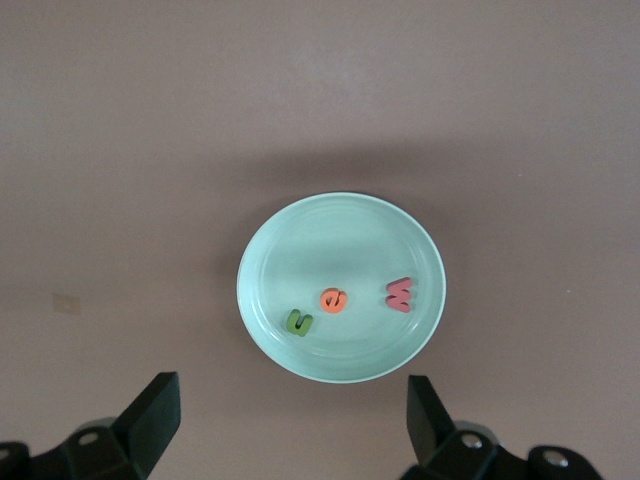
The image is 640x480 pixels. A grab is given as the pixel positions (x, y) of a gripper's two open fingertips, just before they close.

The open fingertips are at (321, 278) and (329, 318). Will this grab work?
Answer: Yes

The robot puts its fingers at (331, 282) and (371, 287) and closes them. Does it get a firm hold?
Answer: No

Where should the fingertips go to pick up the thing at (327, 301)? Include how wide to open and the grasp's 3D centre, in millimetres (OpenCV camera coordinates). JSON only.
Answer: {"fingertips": [[309, 296], [358, 299]], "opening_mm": 50, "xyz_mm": [11, 57, 395]}

